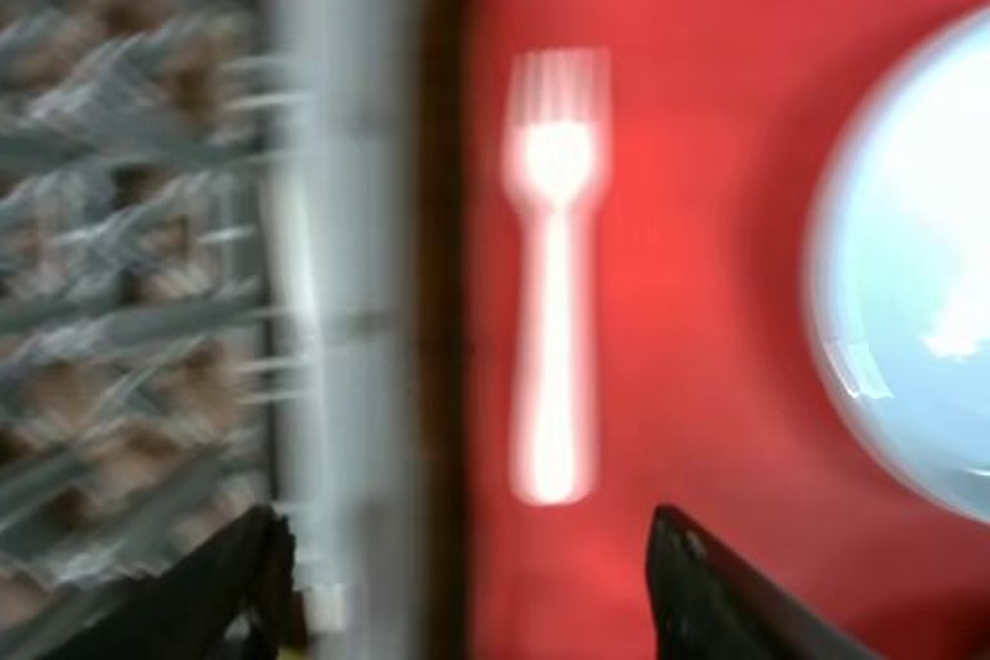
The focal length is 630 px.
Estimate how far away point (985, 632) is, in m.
0.24
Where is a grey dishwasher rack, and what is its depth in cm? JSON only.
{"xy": [64, 297], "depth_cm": 21.1}
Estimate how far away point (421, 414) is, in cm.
22.7
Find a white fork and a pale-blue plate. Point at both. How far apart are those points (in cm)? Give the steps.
White fork: at (556, 274), depth ≈ 21.7 cm
Pale-blue plate: at (971, 256), depth ≈ 22.0 cm
Difference in the image plane ≈ 14.9 cm
Depth difference = 22.0 - 21.7 = 0.3 cm
Distance = √(difference in the image plane² + depth difference²) = √(14.9² + 0.3²) = 14.9 cm
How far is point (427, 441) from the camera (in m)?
0.23
